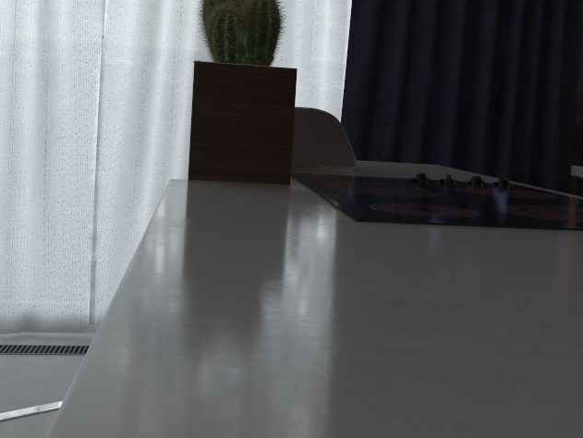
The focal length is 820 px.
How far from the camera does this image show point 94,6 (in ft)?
10.0

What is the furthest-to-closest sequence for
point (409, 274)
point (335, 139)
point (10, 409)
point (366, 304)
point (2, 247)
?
point (2, 247)
point (10, 409)
point (335, 139)
point (409, 274)
point (366, 304)

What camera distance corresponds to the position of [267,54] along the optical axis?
1.56 meters

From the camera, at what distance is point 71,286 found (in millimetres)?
3178

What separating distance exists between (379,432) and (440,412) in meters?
0.04

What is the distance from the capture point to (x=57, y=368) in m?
2.82

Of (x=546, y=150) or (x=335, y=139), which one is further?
(x=546, y=150)

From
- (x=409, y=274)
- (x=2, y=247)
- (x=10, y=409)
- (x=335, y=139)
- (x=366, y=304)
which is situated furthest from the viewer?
(x=2, y=247)

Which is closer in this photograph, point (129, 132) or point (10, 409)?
point (10, 409)

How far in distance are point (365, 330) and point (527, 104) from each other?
2952mm

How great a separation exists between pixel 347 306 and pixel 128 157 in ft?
8.85

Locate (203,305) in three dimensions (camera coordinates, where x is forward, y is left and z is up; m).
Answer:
(0.50, 0.05, -0.05)

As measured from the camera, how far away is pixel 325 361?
1.31 ft

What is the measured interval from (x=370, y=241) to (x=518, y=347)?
371 millimetres

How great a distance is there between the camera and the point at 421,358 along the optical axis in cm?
41

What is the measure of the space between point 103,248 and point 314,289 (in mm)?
2713

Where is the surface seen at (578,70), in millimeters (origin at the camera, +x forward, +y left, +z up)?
(3243, -1179, 607)

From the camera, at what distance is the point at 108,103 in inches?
122

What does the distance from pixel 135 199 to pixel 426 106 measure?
117cm

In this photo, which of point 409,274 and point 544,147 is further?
point 544,147

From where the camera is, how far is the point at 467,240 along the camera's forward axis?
0.85 metres

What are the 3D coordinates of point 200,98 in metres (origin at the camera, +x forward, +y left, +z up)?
(1.40, 0.15, 0.21)

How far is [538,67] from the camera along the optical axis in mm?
3191
